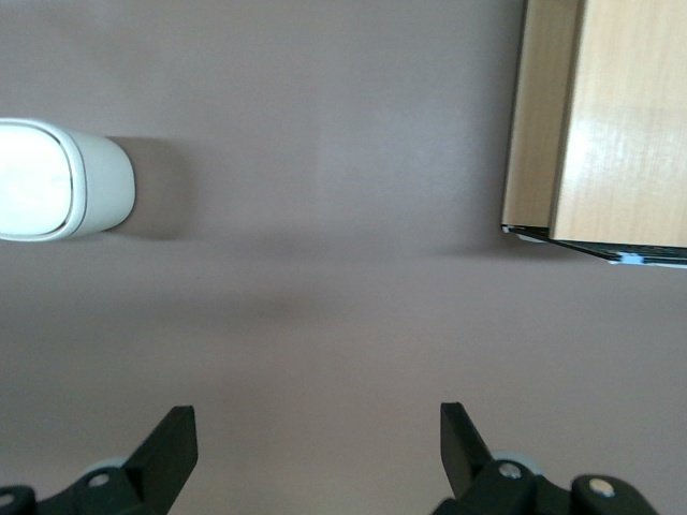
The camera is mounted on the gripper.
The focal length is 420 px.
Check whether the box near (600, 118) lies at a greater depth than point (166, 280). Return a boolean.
false
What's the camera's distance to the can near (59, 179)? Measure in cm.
It's about 43.3 cm away.
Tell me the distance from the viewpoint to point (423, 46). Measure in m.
The depth is 0.532 m.
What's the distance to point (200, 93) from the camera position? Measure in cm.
54.5 cm from the camera.
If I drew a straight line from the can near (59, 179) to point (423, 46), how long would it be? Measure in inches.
Roughly 18.0 in in a straight line.
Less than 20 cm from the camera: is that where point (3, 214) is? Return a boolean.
false
